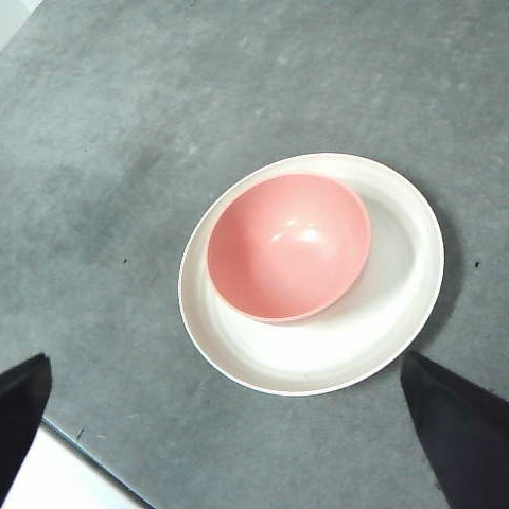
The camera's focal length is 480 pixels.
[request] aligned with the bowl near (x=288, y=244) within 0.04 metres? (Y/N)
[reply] N
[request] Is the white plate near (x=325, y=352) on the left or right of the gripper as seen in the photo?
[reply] right
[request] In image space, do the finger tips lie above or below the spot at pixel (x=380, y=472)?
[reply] above
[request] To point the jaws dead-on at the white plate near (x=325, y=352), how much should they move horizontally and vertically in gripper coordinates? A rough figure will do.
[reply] right 7 centimetres, then down 12 centimetres
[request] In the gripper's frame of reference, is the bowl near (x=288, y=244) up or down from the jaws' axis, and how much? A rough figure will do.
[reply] down 6 centimetres
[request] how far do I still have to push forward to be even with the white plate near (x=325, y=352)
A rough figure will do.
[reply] 19 centimetres
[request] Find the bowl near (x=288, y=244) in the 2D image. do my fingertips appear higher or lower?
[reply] lower
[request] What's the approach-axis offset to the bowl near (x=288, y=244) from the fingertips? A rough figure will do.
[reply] 27 centimetres
